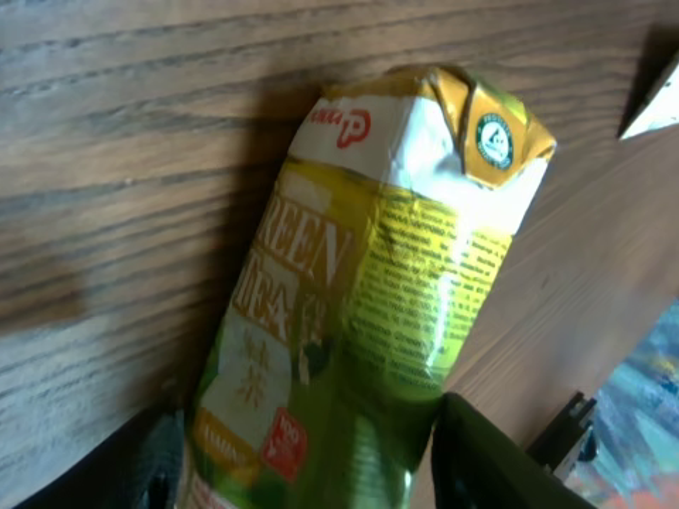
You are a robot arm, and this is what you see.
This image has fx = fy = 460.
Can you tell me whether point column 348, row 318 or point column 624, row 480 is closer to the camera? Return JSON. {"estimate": "point column 348, row 318"}
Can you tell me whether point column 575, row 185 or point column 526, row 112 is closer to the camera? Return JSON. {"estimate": "point column 526, row 112"}
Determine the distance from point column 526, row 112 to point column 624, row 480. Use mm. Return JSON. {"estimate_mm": 1007}
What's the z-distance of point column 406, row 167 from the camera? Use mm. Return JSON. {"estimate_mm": 86}
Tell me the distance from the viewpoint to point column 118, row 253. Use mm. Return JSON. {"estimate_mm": 101}
